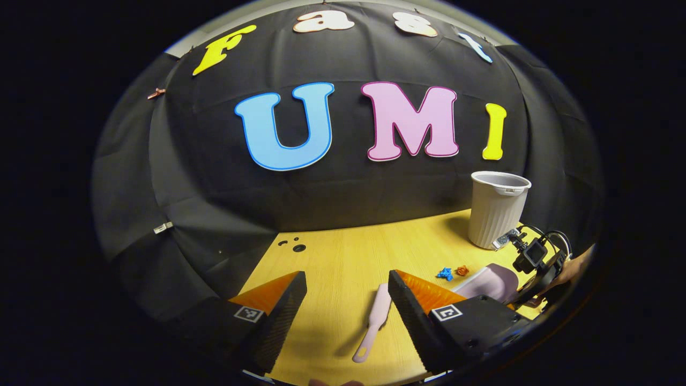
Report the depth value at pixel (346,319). 12.0 inches
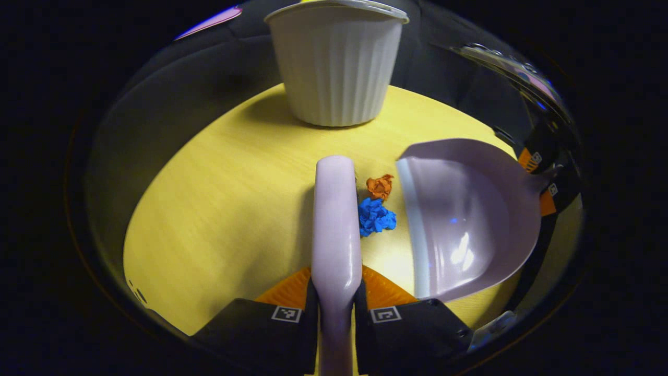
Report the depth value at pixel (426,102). 13.1 inches
